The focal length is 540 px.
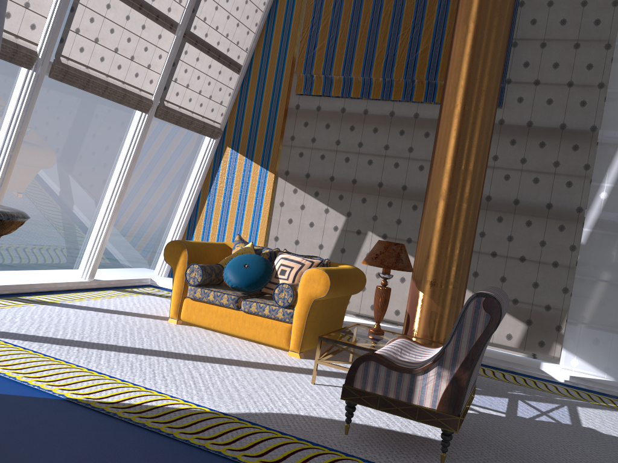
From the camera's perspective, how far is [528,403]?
448 cm

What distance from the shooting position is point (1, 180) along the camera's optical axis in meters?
4.95

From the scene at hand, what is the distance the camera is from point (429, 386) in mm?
2904

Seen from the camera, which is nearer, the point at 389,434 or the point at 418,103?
the point at 389,434

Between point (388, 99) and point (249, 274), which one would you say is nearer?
point (249, 274)

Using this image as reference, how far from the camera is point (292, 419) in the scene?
127 inches

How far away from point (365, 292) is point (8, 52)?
451cm

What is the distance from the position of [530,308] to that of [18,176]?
2581 centimetres

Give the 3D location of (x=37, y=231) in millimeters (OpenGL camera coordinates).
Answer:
(-14071, 268, -26635)

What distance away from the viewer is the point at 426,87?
21.3 ft

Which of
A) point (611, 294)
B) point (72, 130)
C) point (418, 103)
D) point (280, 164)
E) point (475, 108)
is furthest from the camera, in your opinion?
point (72, 130)

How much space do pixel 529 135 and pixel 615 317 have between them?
85.8 inches

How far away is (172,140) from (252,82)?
987 inches

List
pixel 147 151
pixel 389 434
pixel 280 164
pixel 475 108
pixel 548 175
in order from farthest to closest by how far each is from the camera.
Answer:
1. pixel 147 151
2. pixel 280 164
3. pixel 548 175
4. pixel 475 108
5. pixel 389 434

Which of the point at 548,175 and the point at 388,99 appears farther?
the point at 388,99

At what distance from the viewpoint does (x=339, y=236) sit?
272 inches

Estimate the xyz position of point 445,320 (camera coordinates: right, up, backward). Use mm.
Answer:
(1081, -723, -4645)

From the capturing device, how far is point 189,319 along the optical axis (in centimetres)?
521

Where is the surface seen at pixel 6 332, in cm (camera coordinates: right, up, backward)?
(-239, -73, -408)

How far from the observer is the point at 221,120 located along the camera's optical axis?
24.6 feet

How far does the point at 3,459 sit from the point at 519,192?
5.48 metres

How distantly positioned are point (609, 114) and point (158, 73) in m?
4.97

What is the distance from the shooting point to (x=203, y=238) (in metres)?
7.65
